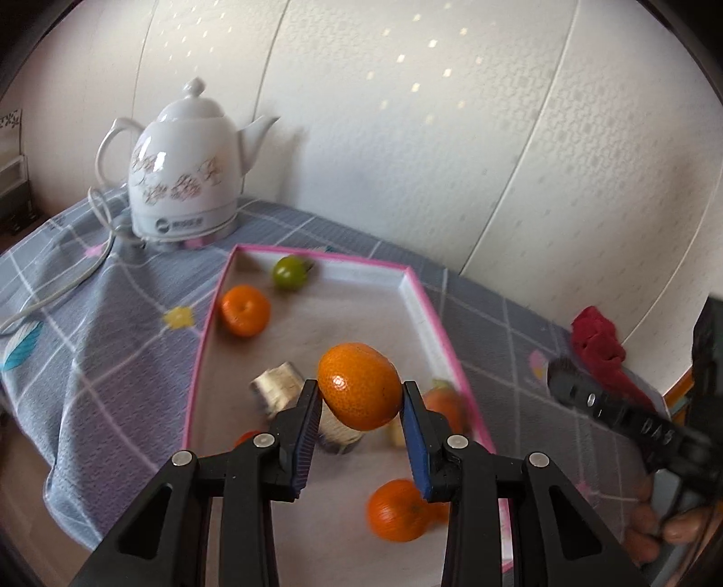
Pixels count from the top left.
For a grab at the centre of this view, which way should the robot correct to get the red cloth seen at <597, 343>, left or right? Right.
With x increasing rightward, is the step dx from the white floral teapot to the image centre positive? Yes.
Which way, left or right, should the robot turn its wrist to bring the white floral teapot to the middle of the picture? Left.
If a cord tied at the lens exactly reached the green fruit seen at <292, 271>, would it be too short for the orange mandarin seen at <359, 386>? No.
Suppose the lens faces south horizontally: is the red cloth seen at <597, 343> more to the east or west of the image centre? West.
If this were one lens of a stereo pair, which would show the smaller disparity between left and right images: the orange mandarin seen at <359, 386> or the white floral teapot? The white floral teapot.
